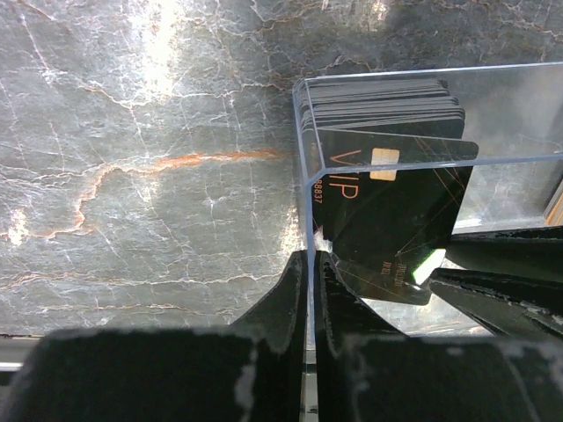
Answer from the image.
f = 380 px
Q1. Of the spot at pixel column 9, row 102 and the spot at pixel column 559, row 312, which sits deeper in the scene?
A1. the spot at pixel column 9, row 102

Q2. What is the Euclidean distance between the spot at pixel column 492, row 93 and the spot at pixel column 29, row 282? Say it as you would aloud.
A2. ten inches

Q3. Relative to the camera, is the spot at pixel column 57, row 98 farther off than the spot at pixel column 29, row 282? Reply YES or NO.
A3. NO

